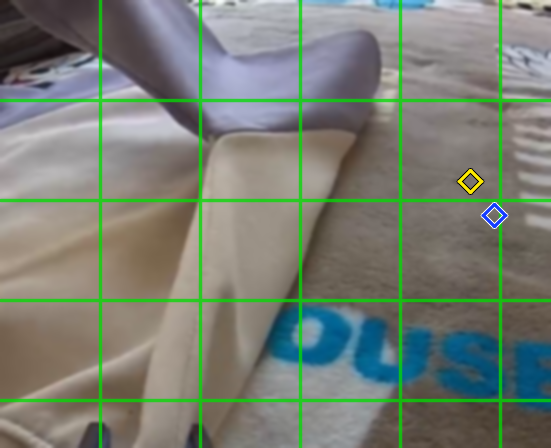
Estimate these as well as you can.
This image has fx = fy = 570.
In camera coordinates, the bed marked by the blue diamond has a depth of 10.1 inches.
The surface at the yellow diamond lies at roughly 11.2 inches from the camera.
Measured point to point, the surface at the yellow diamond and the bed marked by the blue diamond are 1.4 inches apart.
